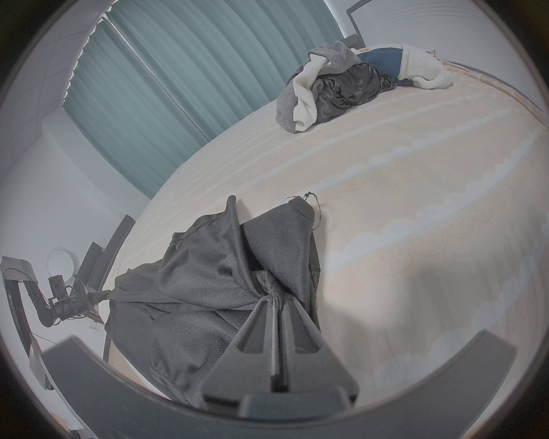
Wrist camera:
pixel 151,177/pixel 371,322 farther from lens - pixel 151,177
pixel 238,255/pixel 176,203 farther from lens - pixel 176,203
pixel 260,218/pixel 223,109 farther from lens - pixel 223,109
